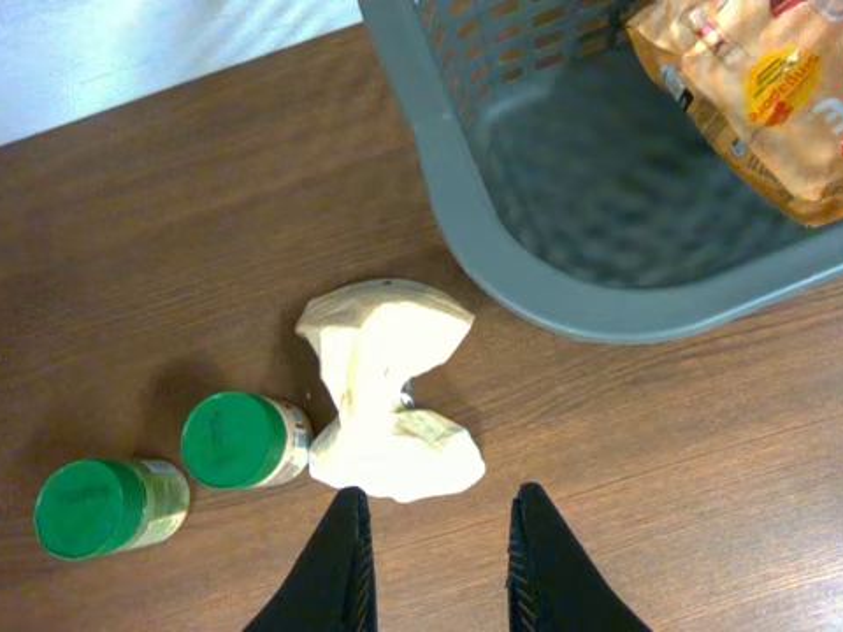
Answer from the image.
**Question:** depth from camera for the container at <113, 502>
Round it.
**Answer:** That's 38 cm.

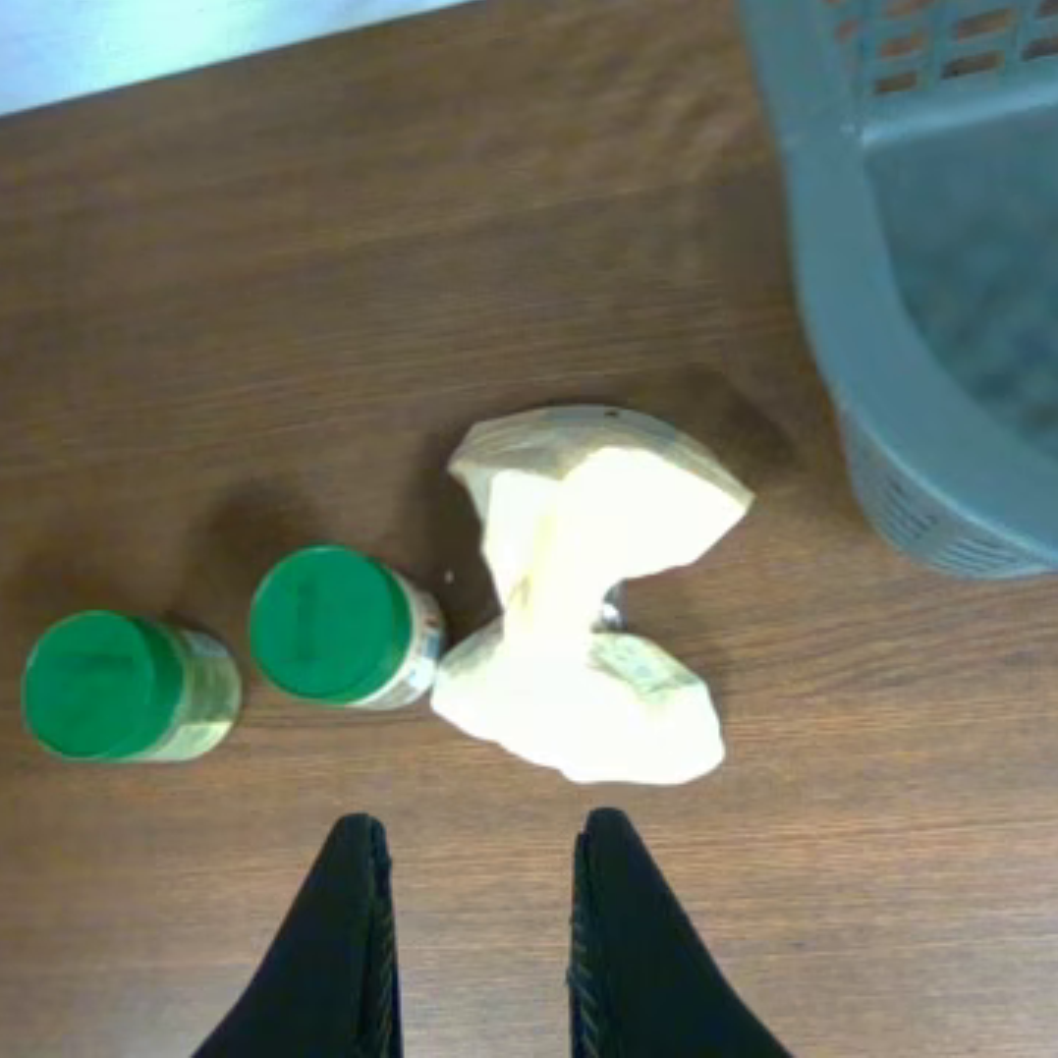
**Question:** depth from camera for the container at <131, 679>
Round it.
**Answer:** That's 41 cm.

